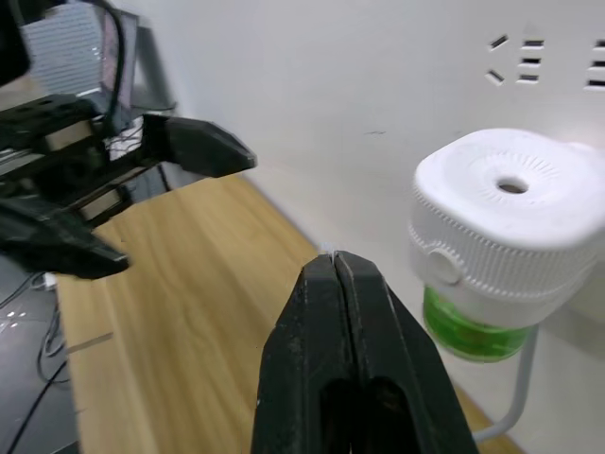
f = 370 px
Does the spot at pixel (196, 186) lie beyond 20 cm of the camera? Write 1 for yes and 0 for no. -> 1
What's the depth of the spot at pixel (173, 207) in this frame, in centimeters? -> About 55.5 cm from the camera.
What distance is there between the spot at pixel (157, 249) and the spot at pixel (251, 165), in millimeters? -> I'd say 363 mm.
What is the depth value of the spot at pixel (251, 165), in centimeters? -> Close to 17.1 cm.
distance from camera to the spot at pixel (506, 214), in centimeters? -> 10.2 cm, roughly.
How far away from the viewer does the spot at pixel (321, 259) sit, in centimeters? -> 9.2 cm or so.
